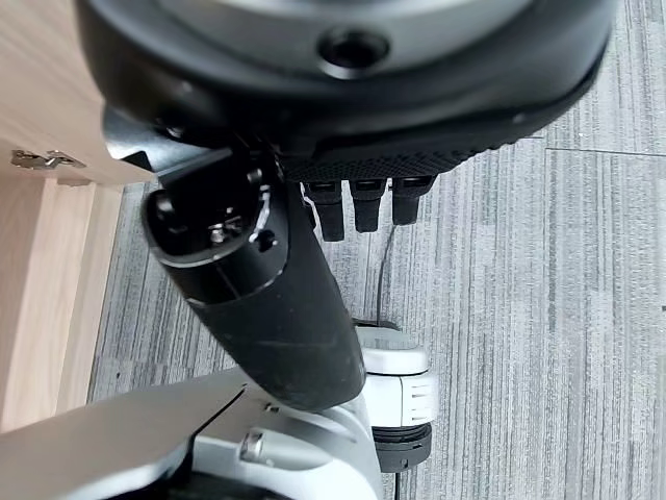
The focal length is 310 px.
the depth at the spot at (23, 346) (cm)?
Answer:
54.9 cm
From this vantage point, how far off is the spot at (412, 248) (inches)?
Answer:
23.3 in
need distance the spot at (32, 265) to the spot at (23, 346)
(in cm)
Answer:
14.2 cm
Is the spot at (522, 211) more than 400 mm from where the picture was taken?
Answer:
yes
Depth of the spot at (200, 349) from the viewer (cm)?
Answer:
60.6 cm
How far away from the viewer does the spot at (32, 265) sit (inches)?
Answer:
22.2 in
